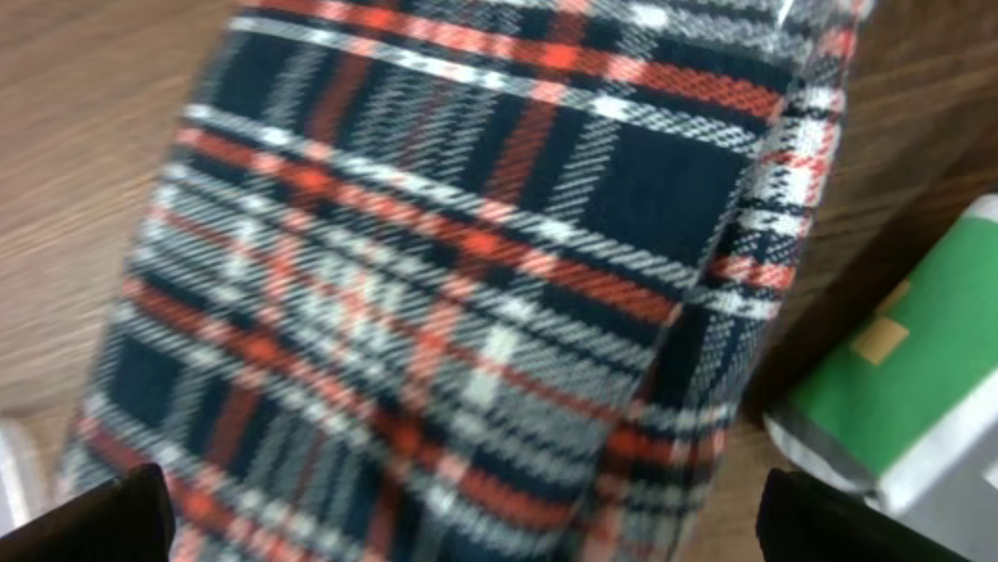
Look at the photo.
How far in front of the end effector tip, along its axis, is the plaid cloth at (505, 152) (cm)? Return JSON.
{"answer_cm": 3.5}
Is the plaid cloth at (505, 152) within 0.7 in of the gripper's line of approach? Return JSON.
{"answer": false}
